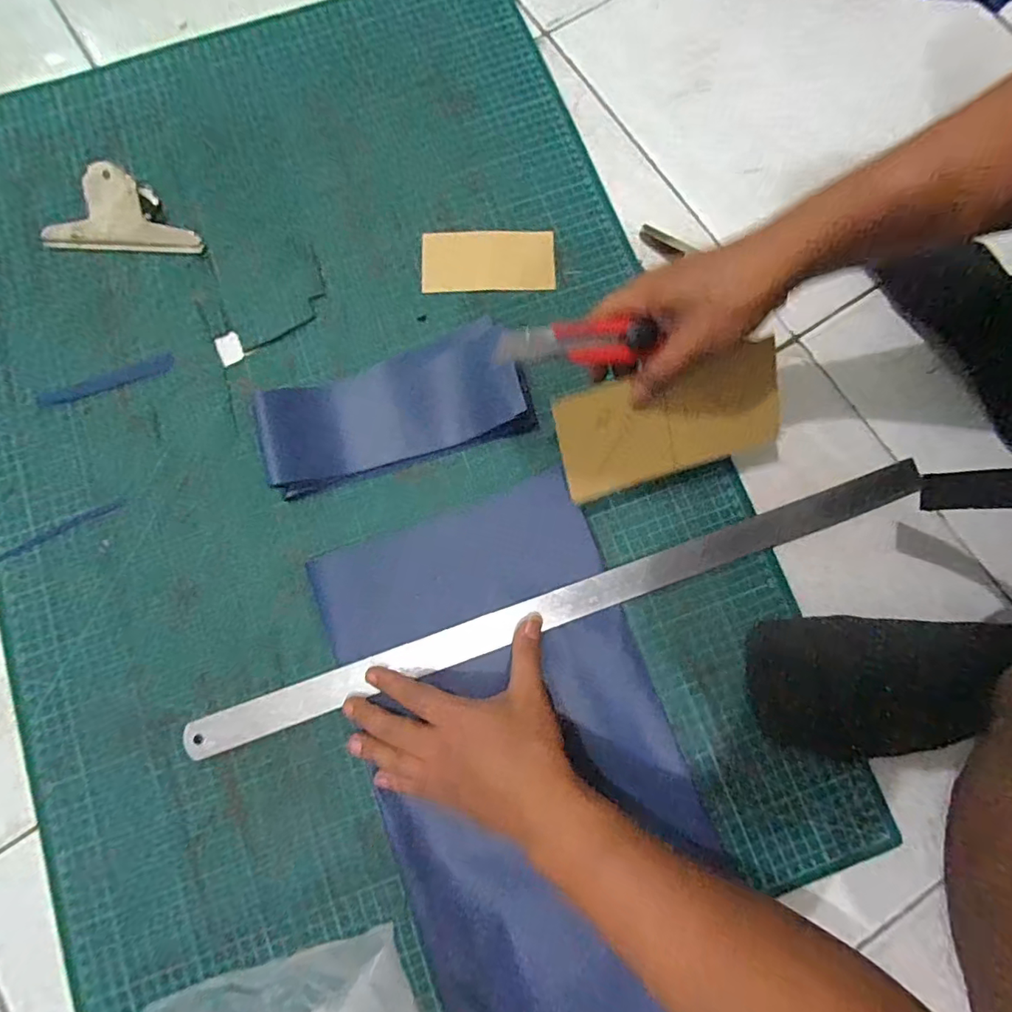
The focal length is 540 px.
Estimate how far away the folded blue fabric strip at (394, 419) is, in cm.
45.6
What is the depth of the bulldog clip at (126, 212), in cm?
48.1
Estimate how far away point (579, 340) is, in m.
0.356
